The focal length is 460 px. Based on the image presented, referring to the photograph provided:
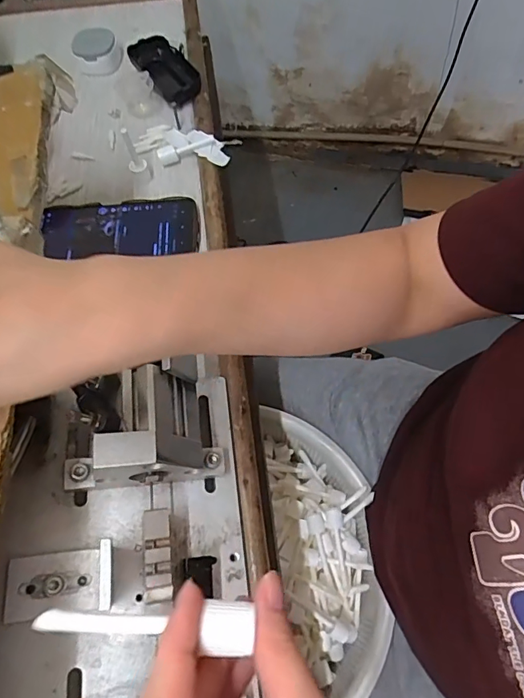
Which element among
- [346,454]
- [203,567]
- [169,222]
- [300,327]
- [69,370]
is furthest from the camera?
[346,454]

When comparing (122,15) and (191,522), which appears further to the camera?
(122,15)

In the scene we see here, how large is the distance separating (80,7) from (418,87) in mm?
944

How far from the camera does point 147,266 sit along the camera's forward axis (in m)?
0.216

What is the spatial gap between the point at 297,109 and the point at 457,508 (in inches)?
57.43

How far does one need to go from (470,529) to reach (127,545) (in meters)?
0.219

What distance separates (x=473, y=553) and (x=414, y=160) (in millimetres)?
1508

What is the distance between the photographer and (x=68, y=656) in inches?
11.16

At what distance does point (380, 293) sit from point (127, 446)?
0.571 ft

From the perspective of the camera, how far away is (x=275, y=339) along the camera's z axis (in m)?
0.253

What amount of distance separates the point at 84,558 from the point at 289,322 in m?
0.205

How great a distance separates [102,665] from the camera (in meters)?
0.286

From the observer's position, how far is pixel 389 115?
1.399 meters

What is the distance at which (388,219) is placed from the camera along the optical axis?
4.686 feet

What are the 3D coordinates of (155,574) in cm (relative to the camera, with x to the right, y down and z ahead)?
(-6.5, 13.8, 28.5)

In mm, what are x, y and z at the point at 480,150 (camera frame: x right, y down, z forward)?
(691, -630, 1423)

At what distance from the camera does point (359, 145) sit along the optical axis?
1502mm

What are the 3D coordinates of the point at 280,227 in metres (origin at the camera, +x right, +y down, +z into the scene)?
(0.061, -0.398, 1.495)

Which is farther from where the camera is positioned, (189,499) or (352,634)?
(352,634)

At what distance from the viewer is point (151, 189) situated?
1.668 ft

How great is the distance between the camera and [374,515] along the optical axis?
47.7 cm

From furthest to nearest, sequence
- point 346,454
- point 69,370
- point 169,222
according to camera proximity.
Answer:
point 346,454
point 169,222
point 69,370
